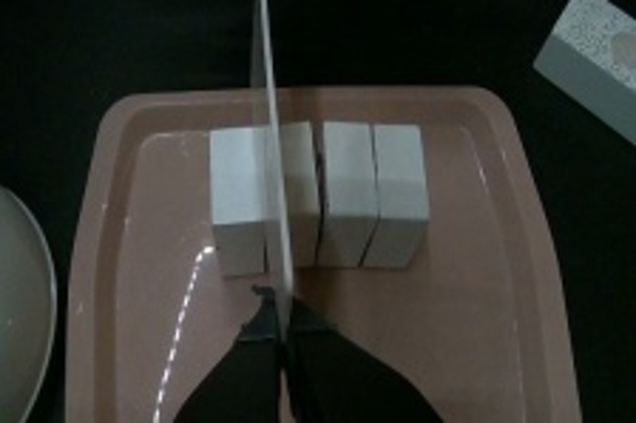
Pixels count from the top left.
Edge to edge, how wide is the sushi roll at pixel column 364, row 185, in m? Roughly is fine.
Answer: 0.02 m.
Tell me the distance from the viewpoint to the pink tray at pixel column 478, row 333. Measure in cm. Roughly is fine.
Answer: 20 cm.
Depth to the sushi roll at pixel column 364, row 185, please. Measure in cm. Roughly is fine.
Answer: 18 cm.
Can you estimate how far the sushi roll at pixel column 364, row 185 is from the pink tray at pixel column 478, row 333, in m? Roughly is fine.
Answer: 0.08 m.
